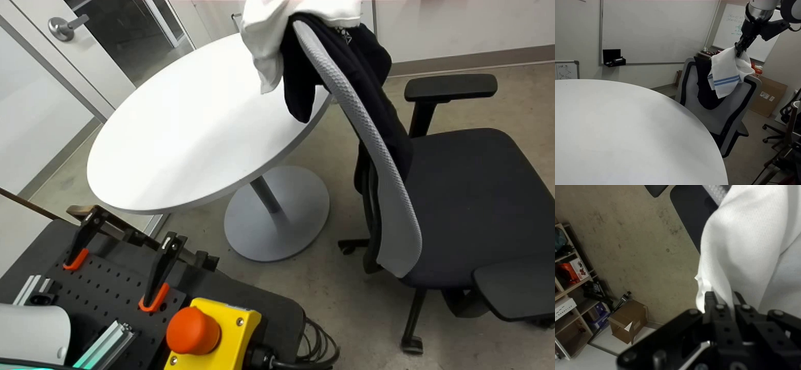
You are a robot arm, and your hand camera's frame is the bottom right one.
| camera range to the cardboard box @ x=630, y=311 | 213.7 cm |
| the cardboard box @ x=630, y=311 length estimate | 49.1 cm |
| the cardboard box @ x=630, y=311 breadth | 34.9 cm |
